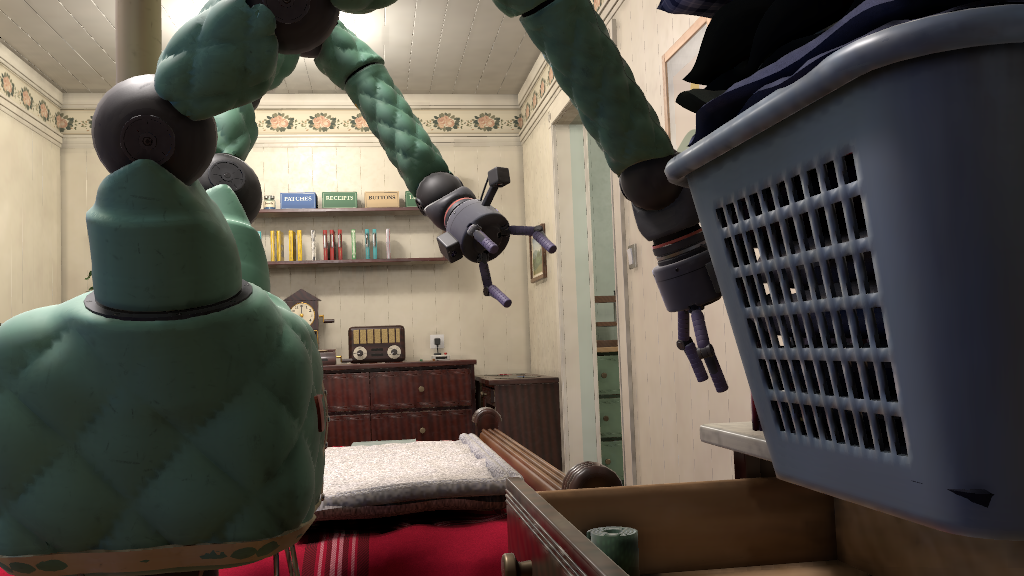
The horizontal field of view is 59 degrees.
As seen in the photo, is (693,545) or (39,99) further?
(39,99)

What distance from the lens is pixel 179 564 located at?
0.92 meters

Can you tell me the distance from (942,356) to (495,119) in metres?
5.30

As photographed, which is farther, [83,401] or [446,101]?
[446,101]

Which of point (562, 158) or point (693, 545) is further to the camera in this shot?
point (562, 158)

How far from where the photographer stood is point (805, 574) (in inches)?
40.94

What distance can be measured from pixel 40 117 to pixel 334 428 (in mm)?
2336

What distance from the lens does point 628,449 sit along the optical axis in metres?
3.37

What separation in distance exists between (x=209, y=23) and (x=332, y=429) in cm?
420.5

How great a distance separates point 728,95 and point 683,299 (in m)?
0.44

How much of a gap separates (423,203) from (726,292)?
781 mm

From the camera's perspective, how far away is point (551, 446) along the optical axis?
4.60m

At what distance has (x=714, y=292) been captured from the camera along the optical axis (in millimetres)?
1010

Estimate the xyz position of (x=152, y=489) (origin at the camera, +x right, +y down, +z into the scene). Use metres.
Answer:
(-0.353, 0.198, 0.892)

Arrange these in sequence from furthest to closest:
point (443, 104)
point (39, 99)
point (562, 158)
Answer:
point (443, 104)
point (39, 99)
point (562, 158)

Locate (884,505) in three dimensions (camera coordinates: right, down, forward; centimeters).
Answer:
(22.5, 13.1, 55.0)

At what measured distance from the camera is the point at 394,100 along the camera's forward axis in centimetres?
143.5

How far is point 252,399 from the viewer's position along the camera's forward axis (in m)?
0.92

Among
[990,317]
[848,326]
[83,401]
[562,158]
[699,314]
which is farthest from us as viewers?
[562,158]

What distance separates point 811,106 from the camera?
1.737ft

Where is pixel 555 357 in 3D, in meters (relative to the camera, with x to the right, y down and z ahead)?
(0.230, 0.367, 4.800)

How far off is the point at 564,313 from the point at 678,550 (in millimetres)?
3490

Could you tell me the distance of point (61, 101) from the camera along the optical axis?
17.211 feet
